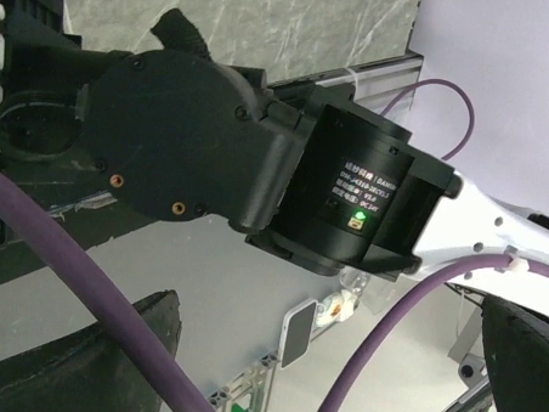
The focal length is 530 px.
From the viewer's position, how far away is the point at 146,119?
18.0cm

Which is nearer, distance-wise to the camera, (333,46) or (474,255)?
(474,255)

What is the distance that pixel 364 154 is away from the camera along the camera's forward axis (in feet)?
0.802

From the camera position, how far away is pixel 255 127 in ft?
0.580

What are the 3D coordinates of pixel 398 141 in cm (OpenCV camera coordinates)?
(5.9, -3.0, 24.3)

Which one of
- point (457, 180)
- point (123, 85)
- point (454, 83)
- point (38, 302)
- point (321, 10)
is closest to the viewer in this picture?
point (123, 85)

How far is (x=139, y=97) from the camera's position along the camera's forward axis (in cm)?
17.9

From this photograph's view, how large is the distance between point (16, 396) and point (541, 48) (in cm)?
77.7

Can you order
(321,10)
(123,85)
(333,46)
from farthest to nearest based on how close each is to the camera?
(333,46), (321,10), (123,85)

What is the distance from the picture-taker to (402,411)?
123.2cm

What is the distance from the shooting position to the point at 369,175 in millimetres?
246

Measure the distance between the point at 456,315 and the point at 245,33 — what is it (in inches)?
26.52

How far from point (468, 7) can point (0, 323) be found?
708mm

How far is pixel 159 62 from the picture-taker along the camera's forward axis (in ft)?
0.579

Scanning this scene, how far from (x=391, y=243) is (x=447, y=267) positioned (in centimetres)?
3.4

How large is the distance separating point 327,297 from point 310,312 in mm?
58

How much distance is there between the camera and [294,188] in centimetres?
25.9

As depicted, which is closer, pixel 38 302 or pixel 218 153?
pixel 218 153

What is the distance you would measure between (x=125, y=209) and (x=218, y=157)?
369 millimetres

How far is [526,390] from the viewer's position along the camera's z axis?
0.337 feet

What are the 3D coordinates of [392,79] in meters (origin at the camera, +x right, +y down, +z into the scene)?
(0.182, -0.192, 0.797)

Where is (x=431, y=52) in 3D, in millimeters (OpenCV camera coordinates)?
(251, -243, 824)

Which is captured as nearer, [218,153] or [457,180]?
[218,153]
